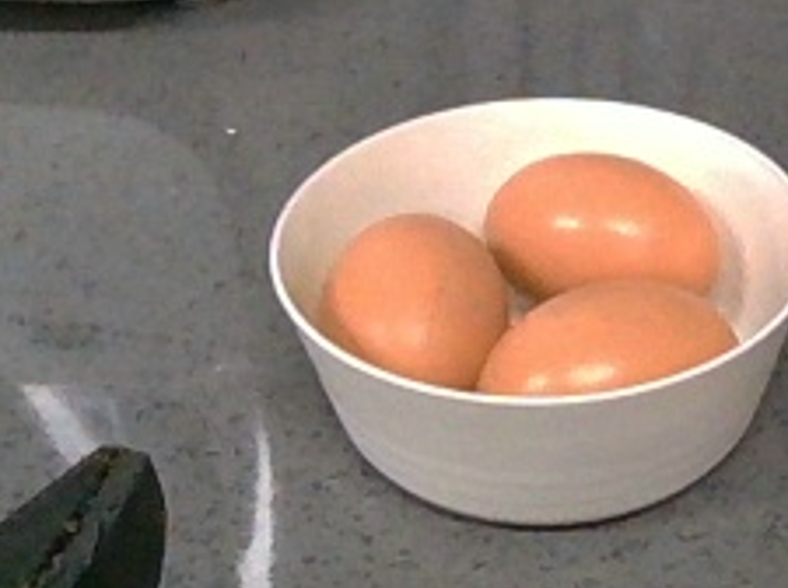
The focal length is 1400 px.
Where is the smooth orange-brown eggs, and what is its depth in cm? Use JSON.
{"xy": [600, 222], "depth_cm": 32.4}
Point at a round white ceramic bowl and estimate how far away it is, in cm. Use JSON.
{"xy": [548, 442], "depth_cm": 27.1}
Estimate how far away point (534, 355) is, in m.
0.279
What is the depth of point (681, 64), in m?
0.484
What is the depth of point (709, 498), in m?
0.300
